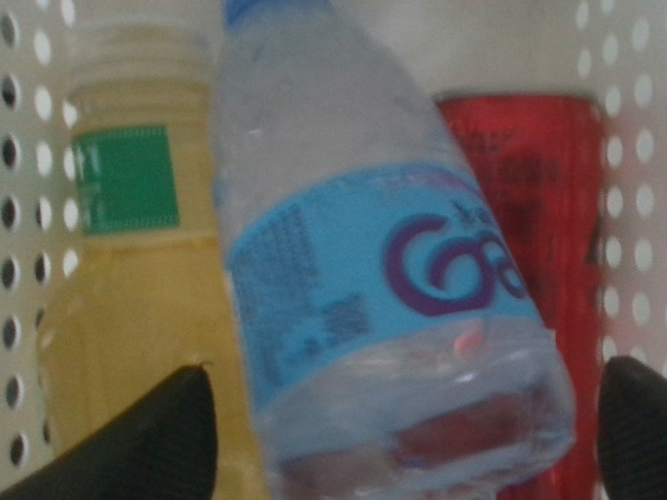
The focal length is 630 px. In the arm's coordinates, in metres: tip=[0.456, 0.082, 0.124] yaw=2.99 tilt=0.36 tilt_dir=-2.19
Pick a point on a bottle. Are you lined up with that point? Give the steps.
Bottle: at (410, 393)
Spot straight below the gripper: (407, 413)
Offset right in the picture ≈ -0.001 m
Offset up in the picture ≈ 0.005 m
Picture right, in the arm's axes = (cos(yaw), sin(yaw)) = (cos(2.99), sin(2.99)) = (-0.989, 0.151)
Picture up, in the arm's axes = (-sin(yaw), cos(yaw)) = (-0.151, -0.989)
Move = offset right × picture right + offset up × picture up = -0.001 × (-0.989, 0.151) + 0.005 × (-0.151, -0.989) = (0.000, -0.005) m
New position = tip + move = (0.456, 0.082) + (0.000, -0.005) = (0.456, 0.077) m
Distance to move = √(0.000² + (-0.005)²) = 0.005 m
Lined up (within 0.02 m)? 0.005 < 0.02, so yes
